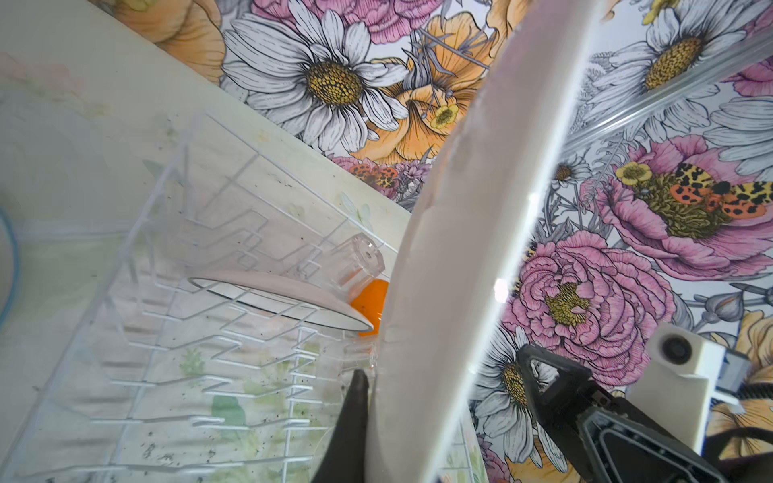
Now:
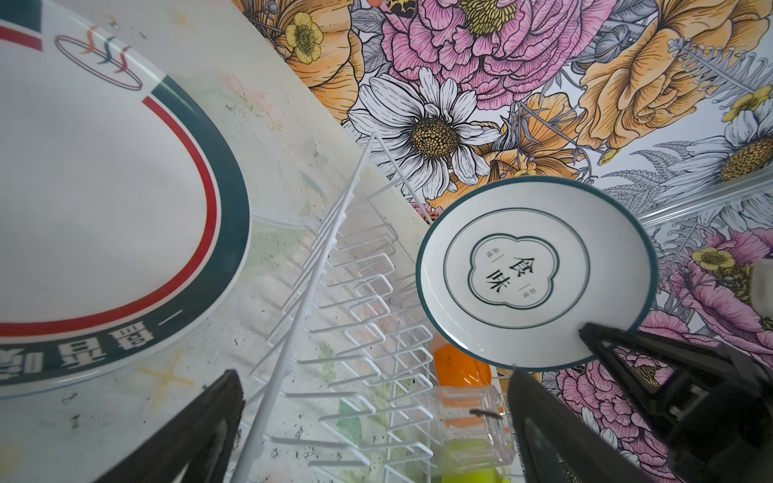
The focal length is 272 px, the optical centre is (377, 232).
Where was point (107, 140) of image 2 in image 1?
out of view
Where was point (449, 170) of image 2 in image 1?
[364, 118]
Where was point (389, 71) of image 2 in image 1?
[251, 9]
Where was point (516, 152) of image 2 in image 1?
[431, 88]
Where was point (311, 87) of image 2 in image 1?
[159, 42]
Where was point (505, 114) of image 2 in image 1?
[407, 45]
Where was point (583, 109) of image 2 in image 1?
[493, 29]
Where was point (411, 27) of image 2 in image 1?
out of view
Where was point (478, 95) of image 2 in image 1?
[370, 27]
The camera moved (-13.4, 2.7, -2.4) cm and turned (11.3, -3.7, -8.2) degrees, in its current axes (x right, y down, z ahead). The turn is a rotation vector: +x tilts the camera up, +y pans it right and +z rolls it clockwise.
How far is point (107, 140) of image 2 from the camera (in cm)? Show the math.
In image 1: out of view, so can't triangulate
Estimated depth ~ 18.4 cm
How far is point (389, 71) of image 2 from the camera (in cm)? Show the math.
In image 1: (251, 9)
Lens distortion: small, but non-square pixels can throw off triangulation
Estimated depth ~ 46.9 cm
